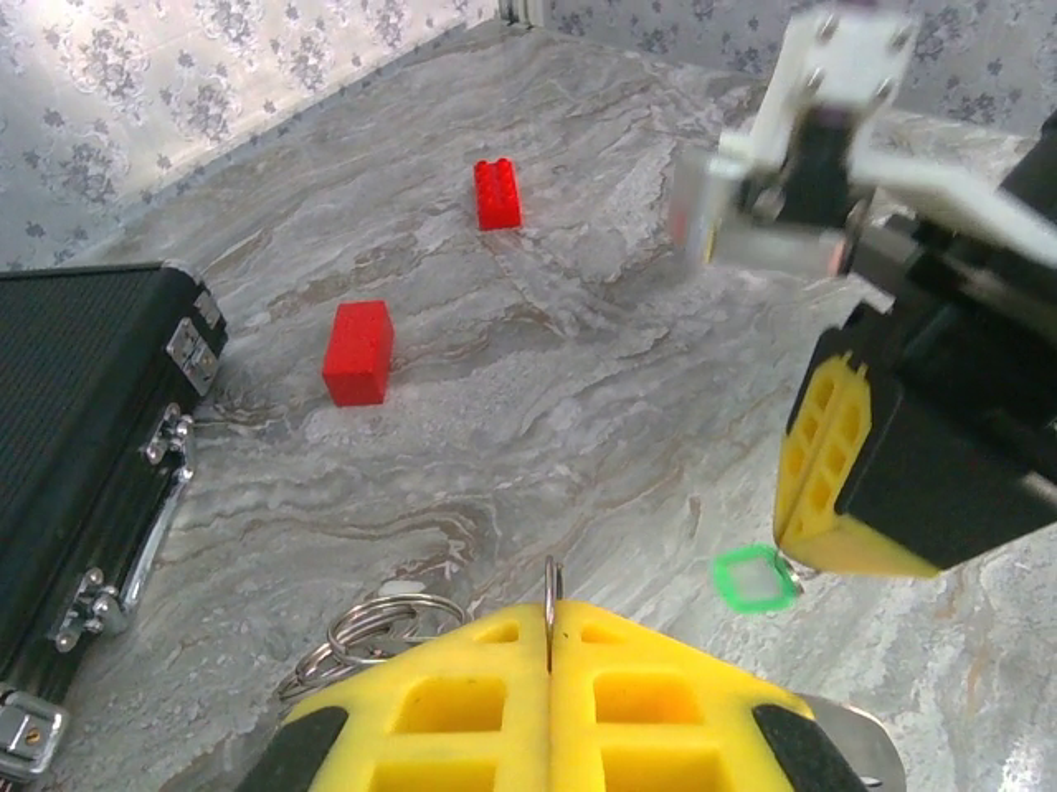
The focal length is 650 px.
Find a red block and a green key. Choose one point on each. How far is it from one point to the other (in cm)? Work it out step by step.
Red block: pixel (360, 337), depth ~ 37.8 cm
Green key: pixel (765, 576), depth ~ 22.6 cm
Difference across the image ~ 20.7 cm
Depth difference = 37.8 - 22.6 = 15.2 cm
Total distance = sqrt(difference across the image**2 + depth difference**2) = sqrt(20.7**2 + 15.2**2) = 25.7 cm
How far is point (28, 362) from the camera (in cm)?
32.5
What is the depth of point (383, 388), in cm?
38.5
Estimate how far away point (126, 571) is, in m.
0.307
